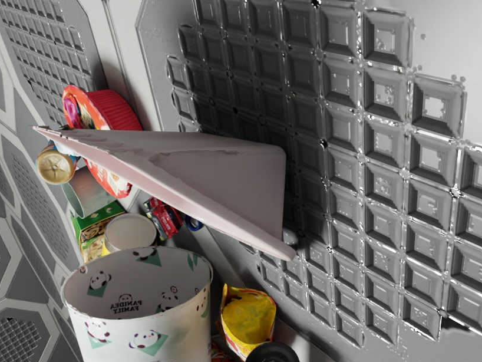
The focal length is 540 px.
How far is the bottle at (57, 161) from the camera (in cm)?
97.5
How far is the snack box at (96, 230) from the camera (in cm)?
110.4
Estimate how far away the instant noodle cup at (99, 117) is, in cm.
85.0
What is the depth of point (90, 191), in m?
0.95
